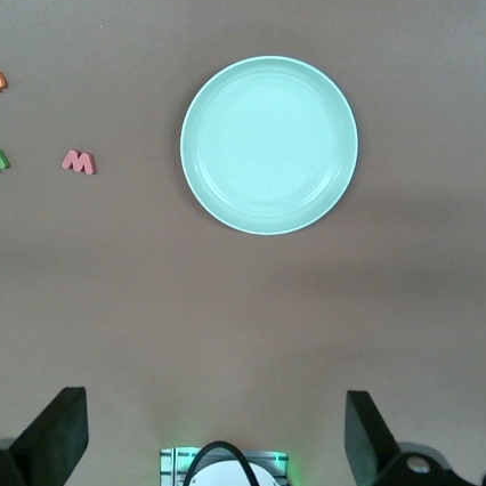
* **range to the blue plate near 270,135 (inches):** 19.9
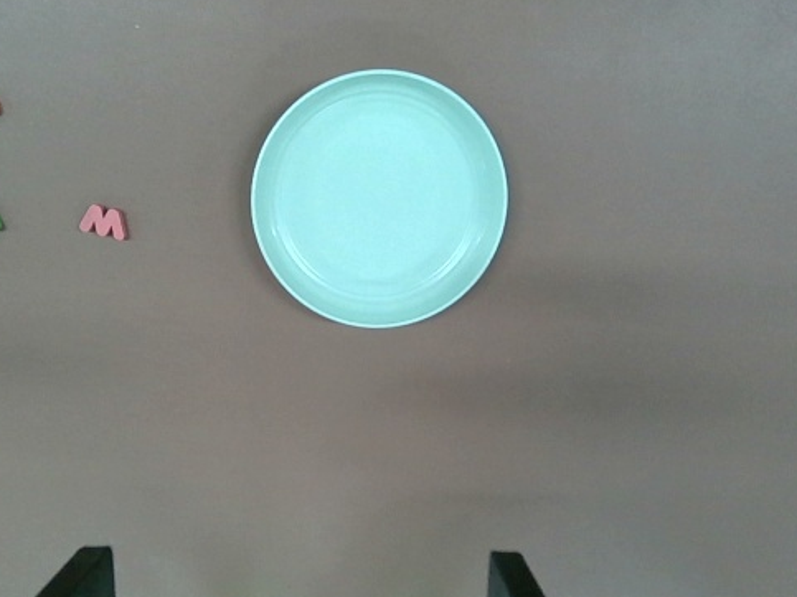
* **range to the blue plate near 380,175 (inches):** 19.8
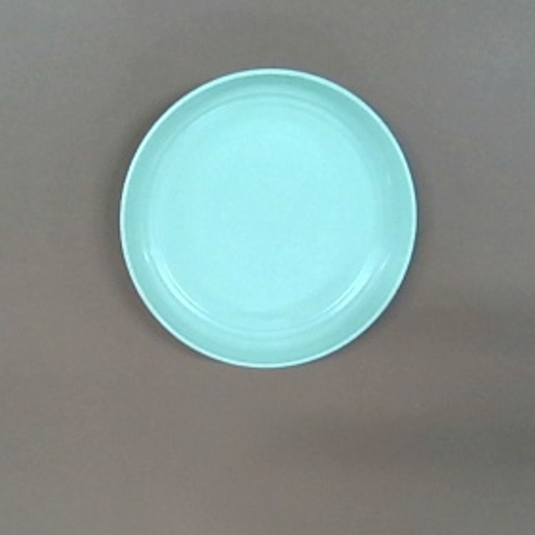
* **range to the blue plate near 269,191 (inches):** 19.8
